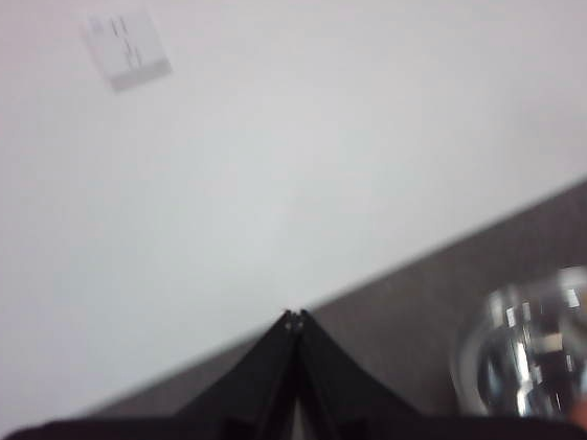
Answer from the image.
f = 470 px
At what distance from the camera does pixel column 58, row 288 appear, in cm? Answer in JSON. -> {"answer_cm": 70.2}
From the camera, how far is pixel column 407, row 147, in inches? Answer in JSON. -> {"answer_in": 32.9}
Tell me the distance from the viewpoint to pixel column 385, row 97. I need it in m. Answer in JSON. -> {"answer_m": 0.789}
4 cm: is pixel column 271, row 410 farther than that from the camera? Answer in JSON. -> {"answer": true}
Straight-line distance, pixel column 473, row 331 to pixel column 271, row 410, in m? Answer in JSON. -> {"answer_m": 0.405}
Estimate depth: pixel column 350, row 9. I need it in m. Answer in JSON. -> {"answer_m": 0.718}
